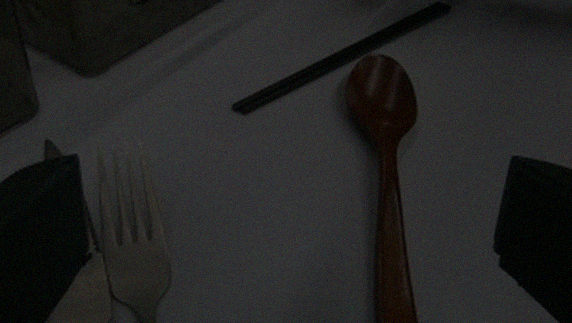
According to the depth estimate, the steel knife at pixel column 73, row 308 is 14.5 cm from the camera.
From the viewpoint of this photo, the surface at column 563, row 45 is 35.8 cm away.
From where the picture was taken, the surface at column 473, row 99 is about 28.3 cm away.
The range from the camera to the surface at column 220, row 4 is 31.3 cm.
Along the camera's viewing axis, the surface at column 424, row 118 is 26.2 cm out.
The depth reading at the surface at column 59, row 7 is 20.3 cm.
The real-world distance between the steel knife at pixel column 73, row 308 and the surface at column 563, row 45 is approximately 39.8 cm.
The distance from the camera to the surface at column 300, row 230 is 18.9 cm.
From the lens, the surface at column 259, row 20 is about 30.7 cm away.
